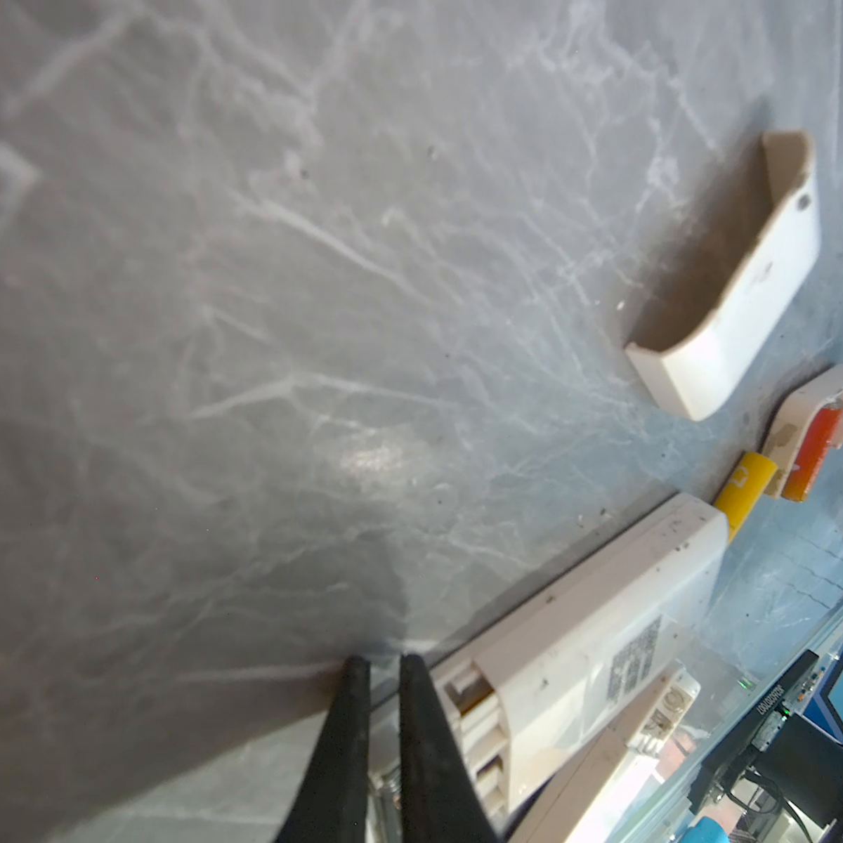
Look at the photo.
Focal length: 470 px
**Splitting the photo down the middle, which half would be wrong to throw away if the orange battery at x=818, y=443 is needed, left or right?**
right

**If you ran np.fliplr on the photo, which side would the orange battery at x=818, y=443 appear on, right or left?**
left

